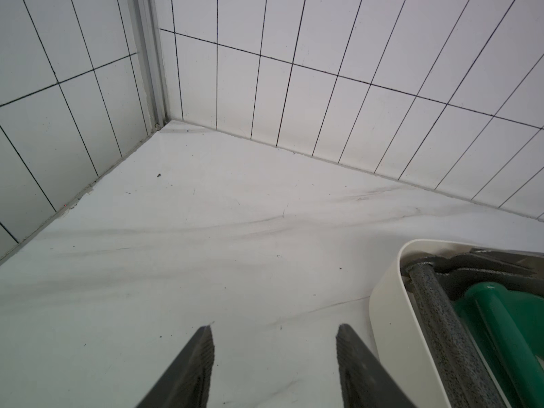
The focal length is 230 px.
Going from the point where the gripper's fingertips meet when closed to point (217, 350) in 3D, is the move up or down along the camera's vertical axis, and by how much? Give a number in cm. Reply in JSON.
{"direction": "down", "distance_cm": 7.0}

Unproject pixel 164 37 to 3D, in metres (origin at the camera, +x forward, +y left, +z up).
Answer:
(0.390, 0.186, 0.269)

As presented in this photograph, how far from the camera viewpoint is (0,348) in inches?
6.80

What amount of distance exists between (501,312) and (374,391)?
0.240 metres

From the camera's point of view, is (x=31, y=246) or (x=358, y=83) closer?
(x=31, y=246)

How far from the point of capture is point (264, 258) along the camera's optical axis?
27.3 centimetres

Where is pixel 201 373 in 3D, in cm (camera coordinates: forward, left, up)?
(7.8, 2.5, -5.5)

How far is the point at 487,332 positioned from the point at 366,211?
186 millimetres

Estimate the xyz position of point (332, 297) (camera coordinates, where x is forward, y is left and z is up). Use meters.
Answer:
(0.257, -0.067, -0.097)

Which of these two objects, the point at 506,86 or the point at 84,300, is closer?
the point at 84,300

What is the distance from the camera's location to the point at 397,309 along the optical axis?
7.91 inches

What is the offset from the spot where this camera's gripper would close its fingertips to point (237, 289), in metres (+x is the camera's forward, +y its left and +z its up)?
(0.146, 0.033, -0.034)

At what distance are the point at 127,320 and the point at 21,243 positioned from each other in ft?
0.624

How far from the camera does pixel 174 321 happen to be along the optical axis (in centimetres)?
20.9

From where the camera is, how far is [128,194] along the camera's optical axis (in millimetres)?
298

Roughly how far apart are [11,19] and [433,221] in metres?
0.577

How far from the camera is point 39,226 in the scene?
11.15 inches

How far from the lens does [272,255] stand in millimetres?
279

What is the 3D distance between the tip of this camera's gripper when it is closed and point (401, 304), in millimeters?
155

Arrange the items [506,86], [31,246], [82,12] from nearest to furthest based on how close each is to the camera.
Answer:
[31,246], [82,12], [506,86]

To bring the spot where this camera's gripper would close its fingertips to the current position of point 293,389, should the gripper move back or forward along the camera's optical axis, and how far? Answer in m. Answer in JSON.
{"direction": "forward", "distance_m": 0.097}

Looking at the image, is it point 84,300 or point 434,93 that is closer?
point 84,300

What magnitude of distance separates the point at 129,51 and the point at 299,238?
389mm

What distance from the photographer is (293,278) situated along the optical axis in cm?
26.3

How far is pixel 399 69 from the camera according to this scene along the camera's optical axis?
369 mm

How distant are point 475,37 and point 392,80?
107 mm

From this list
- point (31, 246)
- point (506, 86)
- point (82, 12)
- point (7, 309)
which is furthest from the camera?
point (506, 86)
